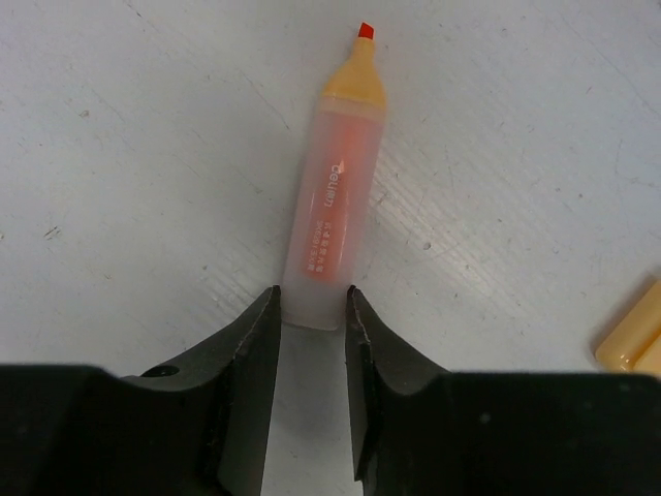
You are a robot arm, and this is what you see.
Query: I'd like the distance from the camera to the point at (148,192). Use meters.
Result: about 0.146 m
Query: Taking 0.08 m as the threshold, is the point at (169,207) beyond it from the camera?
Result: yes
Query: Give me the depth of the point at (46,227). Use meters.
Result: about 0.147 m
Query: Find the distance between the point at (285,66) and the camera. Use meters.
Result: about 0.141 m
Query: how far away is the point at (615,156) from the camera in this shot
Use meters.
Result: about 0.146 m
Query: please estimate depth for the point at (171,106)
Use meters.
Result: about 0.142 m
